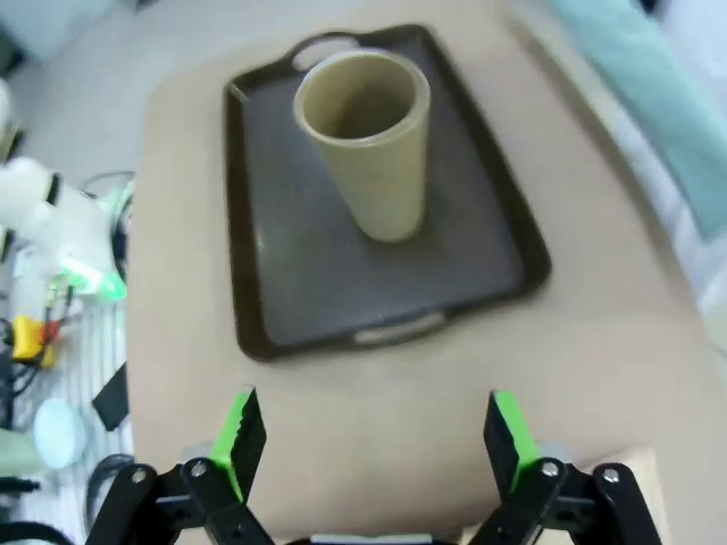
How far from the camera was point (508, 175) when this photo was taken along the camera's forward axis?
37.3 centimetres

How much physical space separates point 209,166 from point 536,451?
1.575ft

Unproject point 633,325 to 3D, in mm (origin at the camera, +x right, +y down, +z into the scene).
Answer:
(240, 39, 320)

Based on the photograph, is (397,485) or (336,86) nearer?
(336,86)

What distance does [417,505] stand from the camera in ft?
0.993

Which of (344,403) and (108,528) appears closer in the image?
(108,528)

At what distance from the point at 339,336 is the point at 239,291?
0.343ft

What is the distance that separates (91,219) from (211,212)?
11.59 inches

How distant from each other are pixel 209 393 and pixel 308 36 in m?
0.496

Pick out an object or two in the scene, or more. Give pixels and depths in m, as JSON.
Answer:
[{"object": "tan cup", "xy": [376, 141], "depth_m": 0.235}]

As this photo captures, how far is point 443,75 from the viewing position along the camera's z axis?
44.4cm

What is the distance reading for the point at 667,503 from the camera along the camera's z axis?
257mm

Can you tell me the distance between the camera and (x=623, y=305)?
0.328 meters

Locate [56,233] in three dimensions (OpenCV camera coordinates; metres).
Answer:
(-0.473, -0.075, 0.495)

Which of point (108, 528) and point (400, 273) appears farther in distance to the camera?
point (400, 273)

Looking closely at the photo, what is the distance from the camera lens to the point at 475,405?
1.063 ft

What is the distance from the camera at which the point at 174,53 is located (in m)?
2.070

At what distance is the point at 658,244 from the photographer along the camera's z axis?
1.115 feet
